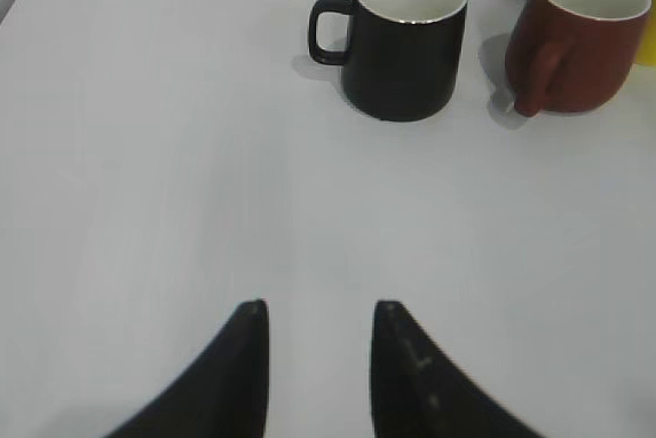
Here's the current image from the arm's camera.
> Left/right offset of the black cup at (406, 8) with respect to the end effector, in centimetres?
7.4 cm right
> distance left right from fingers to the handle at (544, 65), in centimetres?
16.1 cm right
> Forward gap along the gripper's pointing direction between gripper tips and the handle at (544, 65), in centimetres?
29.9 cm
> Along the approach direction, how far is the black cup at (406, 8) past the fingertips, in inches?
14.4 in
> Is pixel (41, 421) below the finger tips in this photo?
yes
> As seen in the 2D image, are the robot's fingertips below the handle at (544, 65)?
yes
